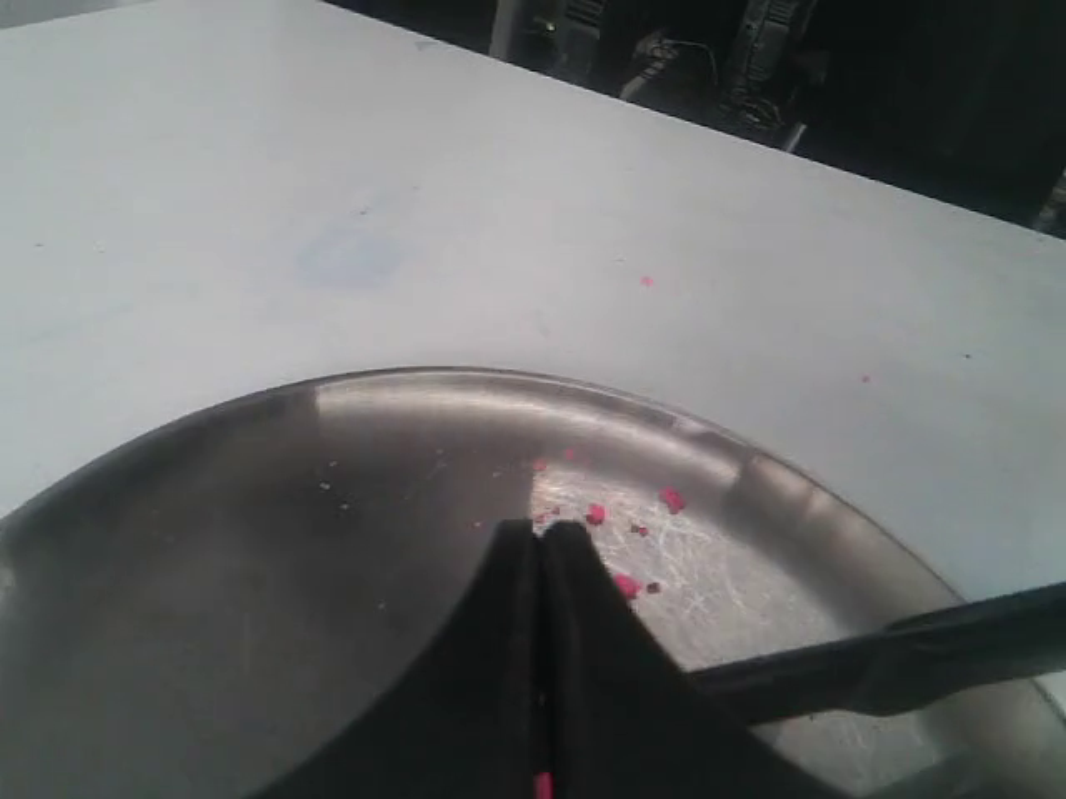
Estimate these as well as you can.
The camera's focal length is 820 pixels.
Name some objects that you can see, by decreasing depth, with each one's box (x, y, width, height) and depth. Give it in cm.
1. small pink piece: [658, 488, 28, 26]; 26.0 cm
2. round metal tray: [0, 370, 1066, 429]; 20.4 cm

